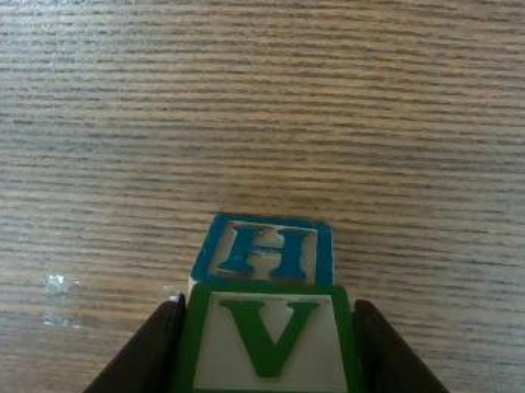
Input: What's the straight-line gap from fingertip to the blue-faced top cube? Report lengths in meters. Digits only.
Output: 0.02
